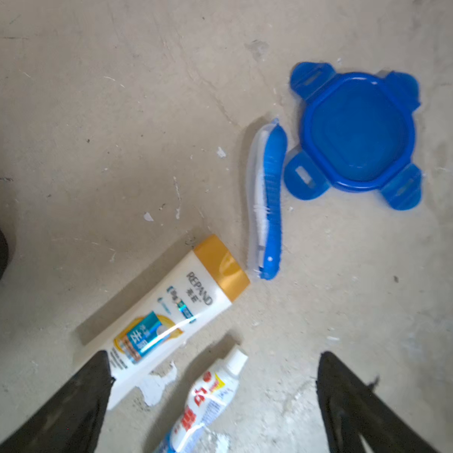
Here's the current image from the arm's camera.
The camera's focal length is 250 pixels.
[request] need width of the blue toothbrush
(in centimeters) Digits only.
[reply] 2.5
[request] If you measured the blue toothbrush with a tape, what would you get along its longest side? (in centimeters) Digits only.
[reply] 10.4
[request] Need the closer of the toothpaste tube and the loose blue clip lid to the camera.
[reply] toothpaste tube
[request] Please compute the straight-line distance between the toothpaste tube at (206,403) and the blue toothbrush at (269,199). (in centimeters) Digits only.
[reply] 13.4
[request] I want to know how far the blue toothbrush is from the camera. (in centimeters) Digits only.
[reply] 17.9
